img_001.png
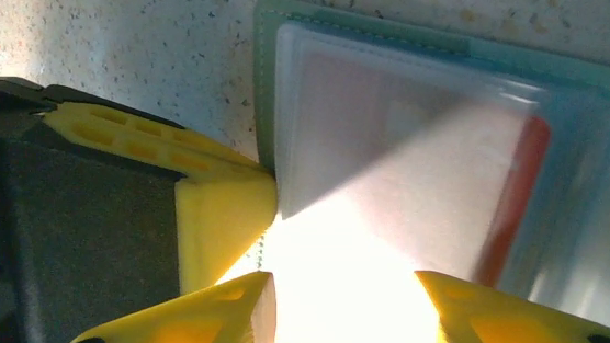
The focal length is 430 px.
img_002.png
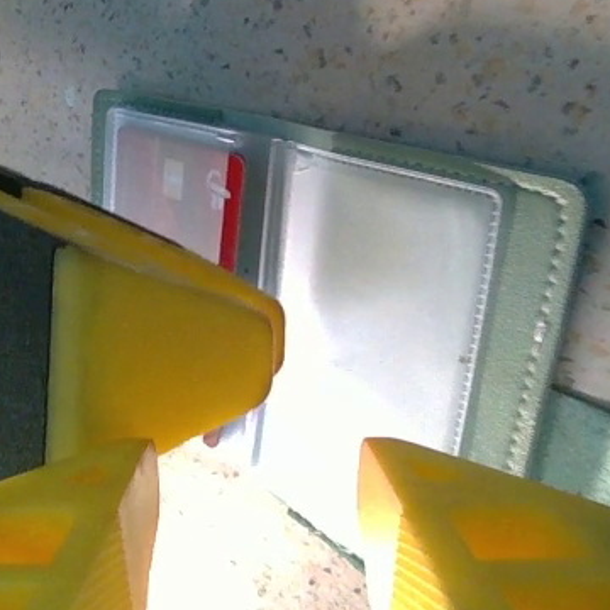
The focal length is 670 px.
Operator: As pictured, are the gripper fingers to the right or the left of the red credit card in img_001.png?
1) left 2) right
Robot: 1
